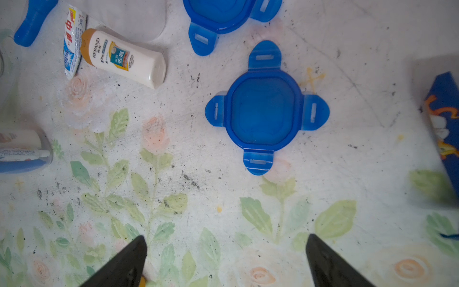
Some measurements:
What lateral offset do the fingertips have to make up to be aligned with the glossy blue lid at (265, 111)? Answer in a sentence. It comes to 4.4 cm to the right.
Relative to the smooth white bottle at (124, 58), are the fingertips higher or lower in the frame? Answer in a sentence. The fingertips are lower in the frame.
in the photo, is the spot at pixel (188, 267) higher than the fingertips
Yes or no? No.
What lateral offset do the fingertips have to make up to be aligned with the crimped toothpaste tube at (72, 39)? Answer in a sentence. It comes to 21.7 cm to the left.
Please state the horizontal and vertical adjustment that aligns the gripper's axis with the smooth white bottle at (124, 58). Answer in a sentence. Shift 12.0 cm to the left and 9.3 cm up.
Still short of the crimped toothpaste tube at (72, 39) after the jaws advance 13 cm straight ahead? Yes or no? yes
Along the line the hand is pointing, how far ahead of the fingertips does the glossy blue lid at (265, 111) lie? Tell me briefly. Roughly 11.4 cm ahead of the tips.
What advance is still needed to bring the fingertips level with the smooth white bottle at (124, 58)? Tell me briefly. Around 15.1 cm forward.
